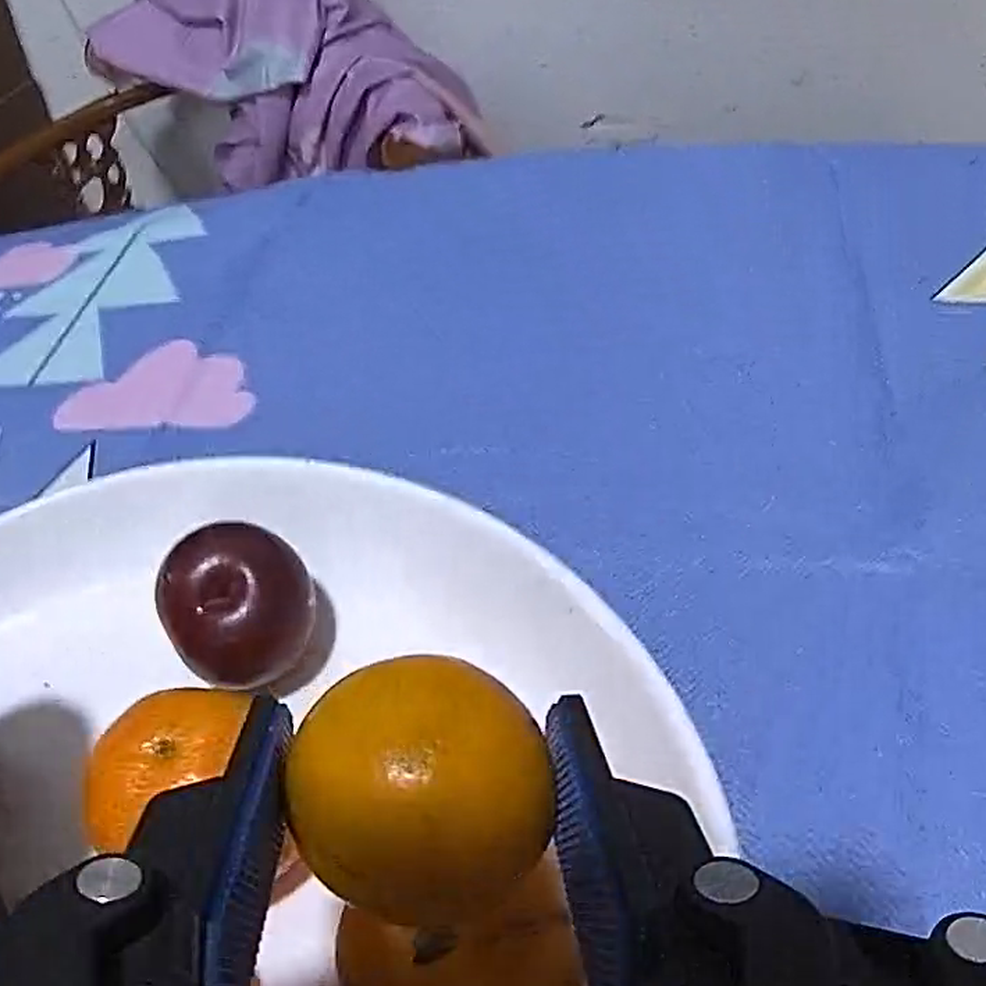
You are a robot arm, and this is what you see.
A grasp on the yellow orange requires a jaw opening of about 0.035 meters.
